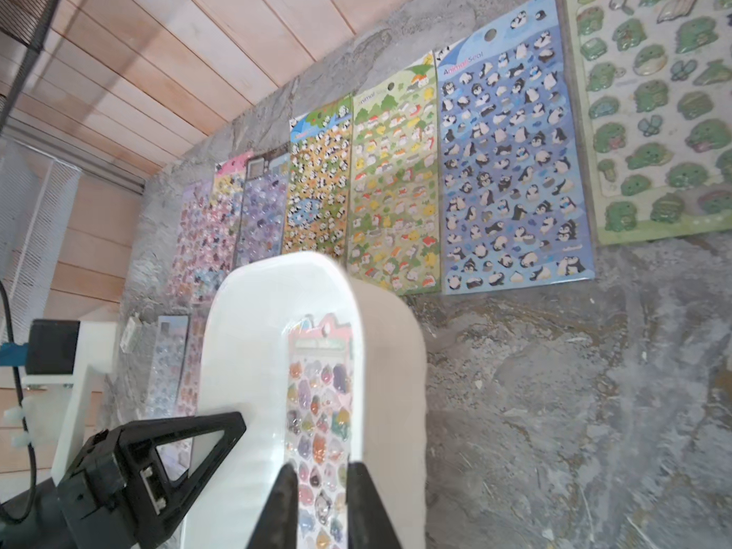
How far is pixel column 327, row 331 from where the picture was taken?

Approx. 26.1cm.

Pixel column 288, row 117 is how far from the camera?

Approx. 48.6cm.

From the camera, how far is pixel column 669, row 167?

Approx. 23.7cm.

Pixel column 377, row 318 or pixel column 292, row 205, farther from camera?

Pixel column 292, row 205.

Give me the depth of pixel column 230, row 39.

Approx. 48.0cm.

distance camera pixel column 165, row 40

Approx. 48.0cm.

